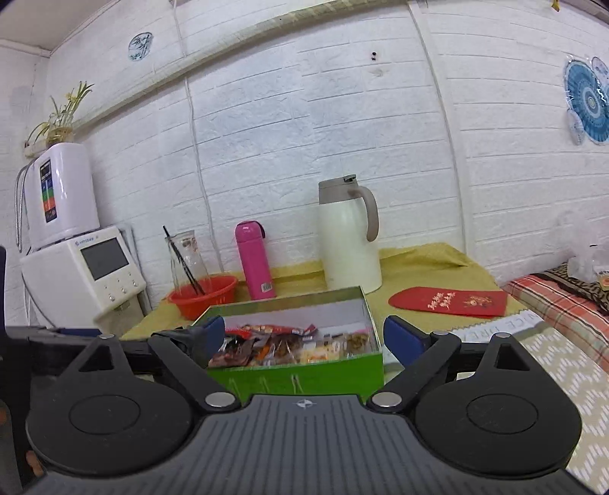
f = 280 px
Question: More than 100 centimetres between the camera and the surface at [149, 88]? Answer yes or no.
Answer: no

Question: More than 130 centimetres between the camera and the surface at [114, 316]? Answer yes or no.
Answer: no

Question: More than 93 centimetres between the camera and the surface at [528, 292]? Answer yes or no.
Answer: no

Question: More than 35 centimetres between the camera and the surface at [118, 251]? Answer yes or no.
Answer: yes

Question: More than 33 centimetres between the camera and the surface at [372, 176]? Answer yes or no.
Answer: yes

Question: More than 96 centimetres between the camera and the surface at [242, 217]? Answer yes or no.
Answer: no

